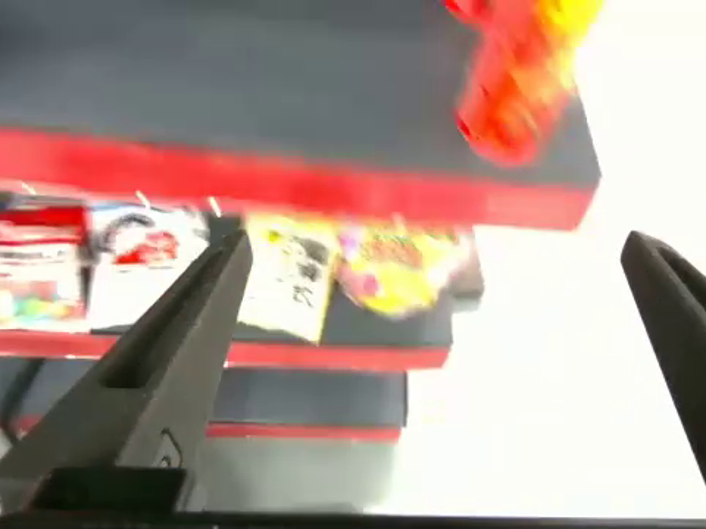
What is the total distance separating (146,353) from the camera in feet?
0.292

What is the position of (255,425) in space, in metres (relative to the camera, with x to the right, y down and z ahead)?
(-0.198, 0.333, 1.030)

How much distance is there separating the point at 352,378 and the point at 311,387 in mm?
91

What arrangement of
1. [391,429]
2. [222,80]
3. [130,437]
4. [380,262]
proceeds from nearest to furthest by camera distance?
[130,437]
[222,80]
[380,262]
[391,429]

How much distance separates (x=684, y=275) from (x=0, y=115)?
371 millimetres

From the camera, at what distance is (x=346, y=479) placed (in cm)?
110.0

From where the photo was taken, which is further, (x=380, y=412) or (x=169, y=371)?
(x=380, y=412)

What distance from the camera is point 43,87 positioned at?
1.096 feet

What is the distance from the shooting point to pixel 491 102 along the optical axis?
0.317 meters

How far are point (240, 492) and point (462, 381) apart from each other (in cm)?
57.4

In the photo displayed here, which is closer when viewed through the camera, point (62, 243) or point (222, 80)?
point (222, 80)

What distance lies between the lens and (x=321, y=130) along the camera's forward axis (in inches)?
13.52

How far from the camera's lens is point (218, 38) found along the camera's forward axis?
377 mm

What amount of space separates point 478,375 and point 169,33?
1.078 meters

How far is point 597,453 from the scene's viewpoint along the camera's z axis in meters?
1.175

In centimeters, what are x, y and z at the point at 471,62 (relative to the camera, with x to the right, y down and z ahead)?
(10.0, -16.9, 39.8)

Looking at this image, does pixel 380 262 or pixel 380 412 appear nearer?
pixel 380 262

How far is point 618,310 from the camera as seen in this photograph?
1326 millimetres

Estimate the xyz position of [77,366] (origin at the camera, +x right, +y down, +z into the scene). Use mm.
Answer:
(-561, 210, 1056)

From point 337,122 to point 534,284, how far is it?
1.131m

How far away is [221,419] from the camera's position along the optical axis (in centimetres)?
101.9

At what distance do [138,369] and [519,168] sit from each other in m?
0.320

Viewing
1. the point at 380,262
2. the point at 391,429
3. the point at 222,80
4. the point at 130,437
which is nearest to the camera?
the point at 130,437
